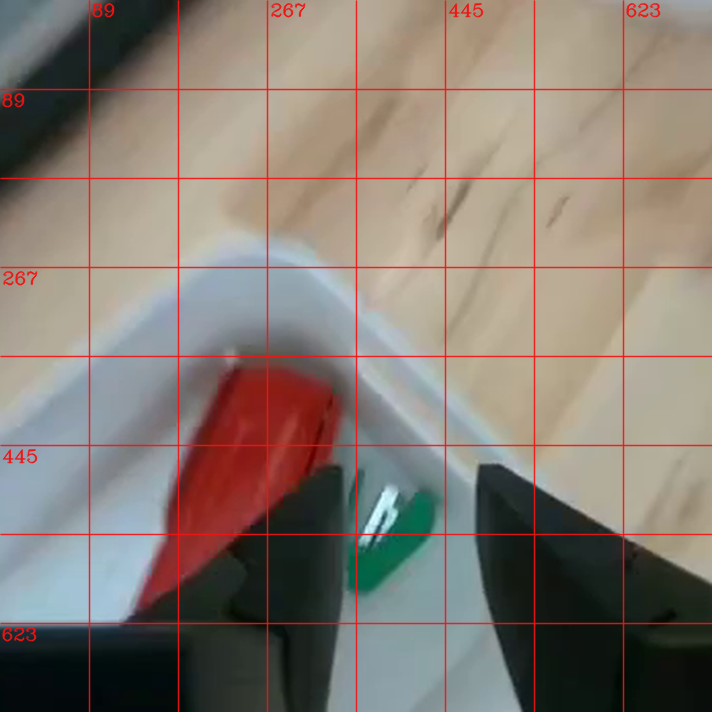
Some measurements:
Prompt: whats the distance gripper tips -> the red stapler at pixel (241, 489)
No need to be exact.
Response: Something like 0.08 m.

